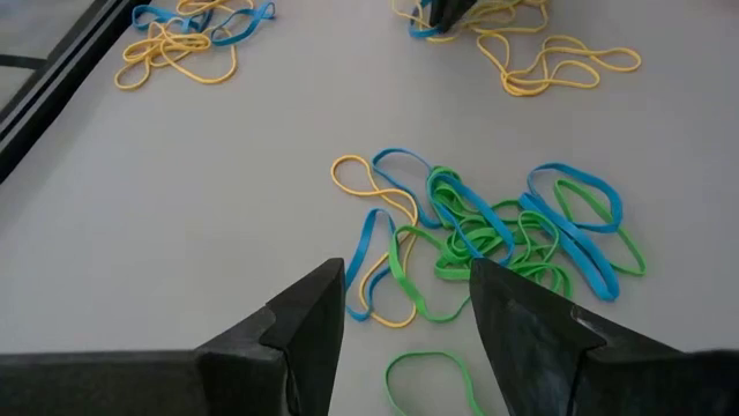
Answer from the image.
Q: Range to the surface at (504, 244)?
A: approx. 240mm
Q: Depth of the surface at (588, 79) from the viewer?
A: approx. 321mm
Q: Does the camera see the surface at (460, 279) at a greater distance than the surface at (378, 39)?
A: nope
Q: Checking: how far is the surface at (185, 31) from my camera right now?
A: approx. 361mm
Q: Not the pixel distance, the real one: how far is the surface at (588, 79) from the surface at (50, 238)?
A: approx. 440mm
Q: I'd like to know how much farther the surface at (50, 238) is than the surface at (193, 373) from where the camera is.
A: approx. 226mm
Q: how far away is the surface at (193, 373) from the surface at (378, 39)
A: approx. 367mm
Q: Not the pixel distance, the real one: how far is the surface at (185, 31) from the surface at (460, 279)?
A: approx. 346mm
